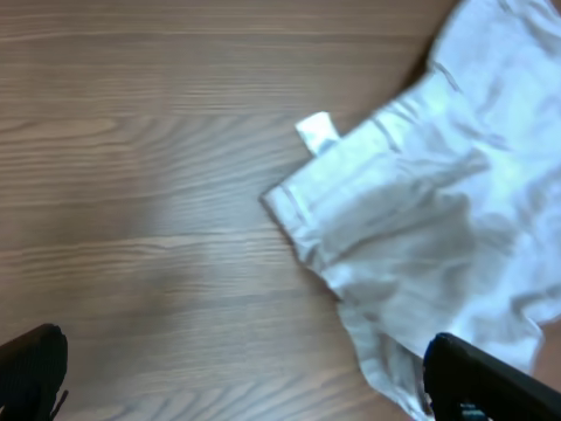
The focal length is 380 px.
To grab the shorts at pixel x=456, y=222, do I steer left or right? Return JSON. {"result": "right"}
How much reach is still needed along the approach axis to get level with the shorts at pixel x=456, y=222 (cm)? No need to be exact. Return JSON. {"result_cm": 32}
